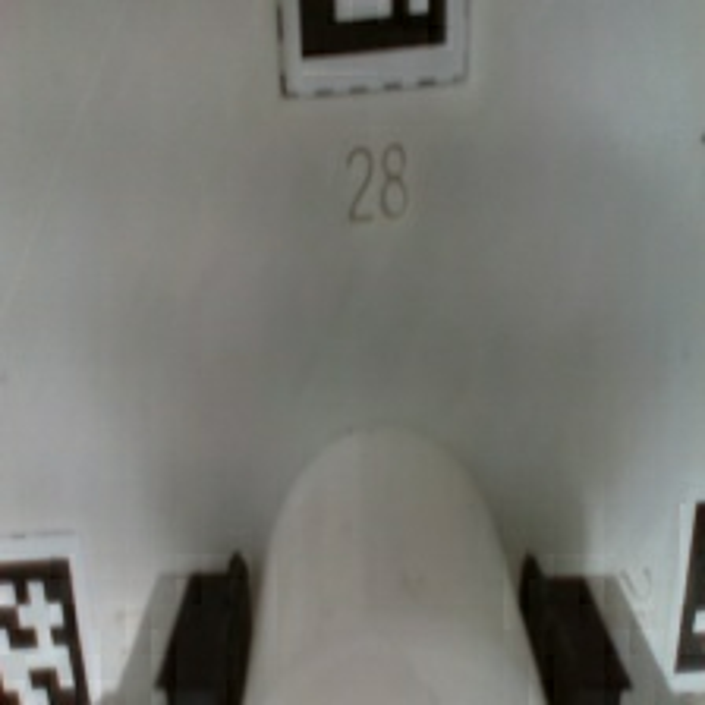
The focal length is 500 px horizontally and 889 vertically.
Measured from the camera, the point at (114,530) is 3.5 inches away.
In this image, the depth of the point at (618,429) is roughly 3.3 inches.
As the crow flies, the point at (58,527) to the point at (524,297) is 3.3 inches.
